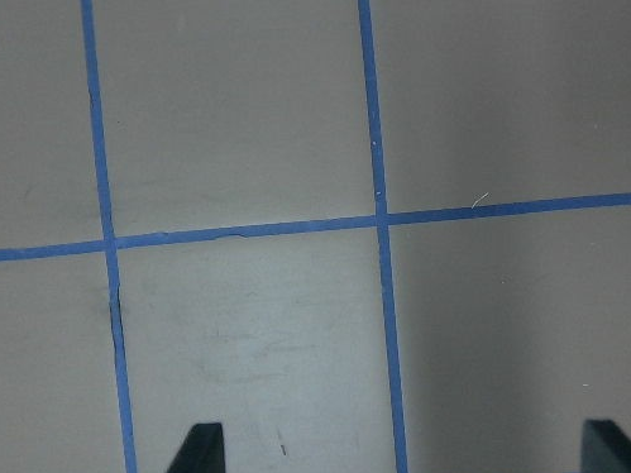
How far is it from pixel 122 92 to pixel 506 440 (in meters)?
0.454

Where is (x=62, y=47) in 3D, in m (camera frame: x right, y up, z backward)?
(-0.223, 0.167, -0.528)

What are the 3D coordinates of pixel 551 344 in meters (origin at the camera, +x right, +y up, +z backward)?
(0.204, -0.093, -0.495)

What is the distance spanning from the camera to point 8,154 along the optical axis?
0.539 metres

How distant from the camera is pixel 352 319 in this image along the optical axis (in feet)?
1.684

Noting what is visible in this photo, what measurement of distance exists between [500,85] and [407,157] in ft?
0.327

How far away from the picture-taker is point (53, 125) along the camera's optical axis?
533 mm

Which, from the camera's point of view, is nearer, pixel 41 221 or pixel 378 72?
pixel 378 72

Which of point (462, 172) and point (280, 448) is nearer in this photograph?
point (462, 172)

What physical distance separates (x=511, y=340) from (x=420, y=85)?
0.234 m

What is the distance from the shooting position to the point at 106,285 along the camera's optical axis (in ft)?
1.758

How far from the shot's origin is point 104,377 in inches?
21.30

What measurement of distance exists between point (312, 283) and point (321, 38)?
213 millimetres

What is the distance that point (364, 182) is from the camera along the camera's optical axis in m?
0.505

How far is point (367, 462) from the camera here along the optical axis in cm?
51.9

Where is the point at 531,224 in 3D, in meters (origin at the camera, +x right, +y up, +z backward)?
(0.186, 0.010, -0.491)

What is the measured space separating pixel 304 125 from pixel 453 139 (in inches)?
5.10

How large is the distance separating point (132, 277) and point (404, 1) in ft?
1.111

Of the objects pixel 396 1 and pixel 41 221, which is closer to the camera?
pixel 396 1

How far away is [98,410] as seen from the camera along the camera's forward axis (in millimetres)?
544

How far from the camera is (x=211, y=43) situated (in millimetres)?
513
